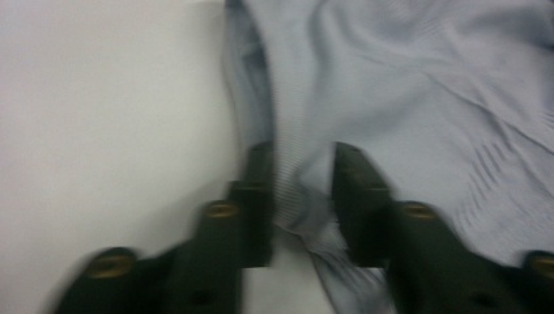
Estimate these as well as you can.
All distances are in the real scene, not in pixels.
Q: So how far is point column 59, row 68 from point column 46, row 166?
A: 0.070 m
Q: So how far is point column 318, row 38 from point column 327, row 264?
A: 0.143 m
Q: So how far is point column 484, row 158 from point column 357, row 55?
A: 0.112 m
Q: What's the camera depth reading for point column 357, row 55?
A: 0.198 m
